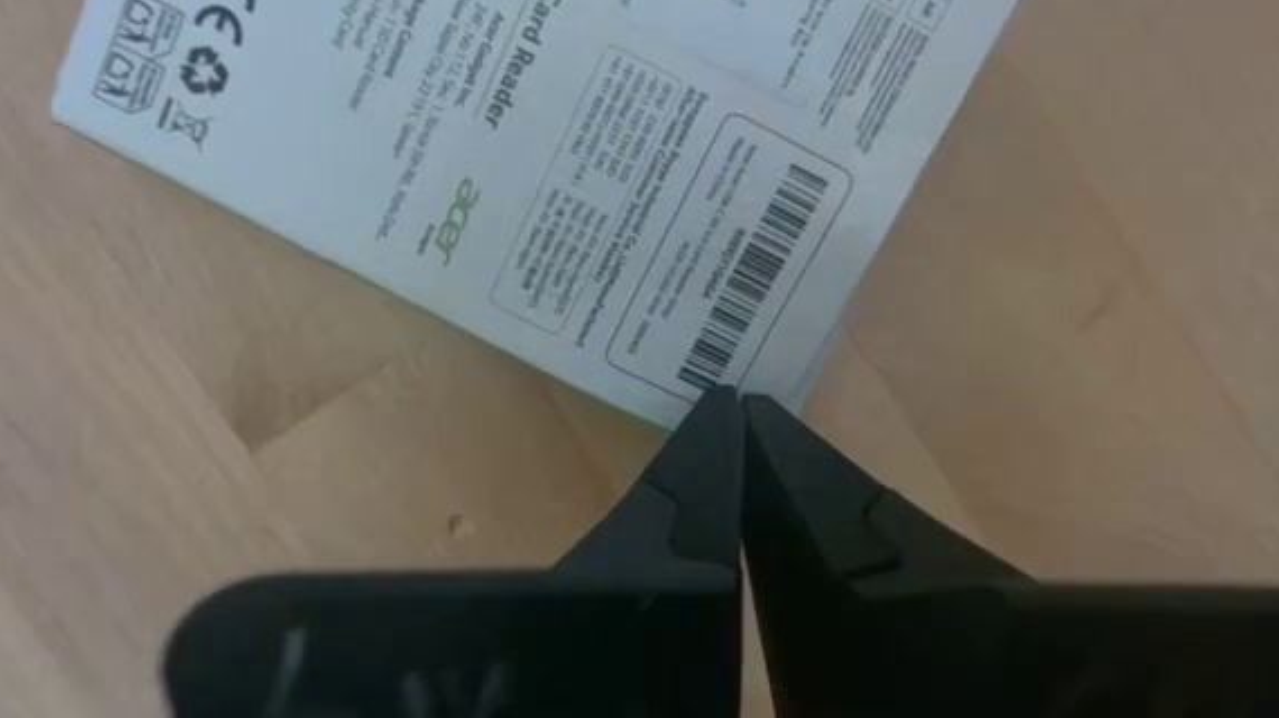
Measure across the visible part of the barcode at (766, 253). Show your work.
True size ~ 3.3 cm
Edges: (694, 385), (811, 172)
Apparent size = sqrt((811 - 694)**2 + (385 - 172)**2) = 243 px
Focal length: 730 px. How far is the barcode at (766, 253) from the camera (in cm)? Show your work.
Depth = focal length * true size / apparent size = 730 * 3.3 / 243 = 9.9 cm
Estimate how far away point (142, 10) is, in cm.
9.7
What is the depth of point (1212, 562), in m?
0.12
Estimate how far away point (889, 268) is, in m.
0.12
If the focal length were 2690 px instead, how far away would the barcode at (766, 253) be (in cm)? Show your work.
Depth = focal length * true size / apparent size = 2690 * 3.3 / 243 = 36.5 cm
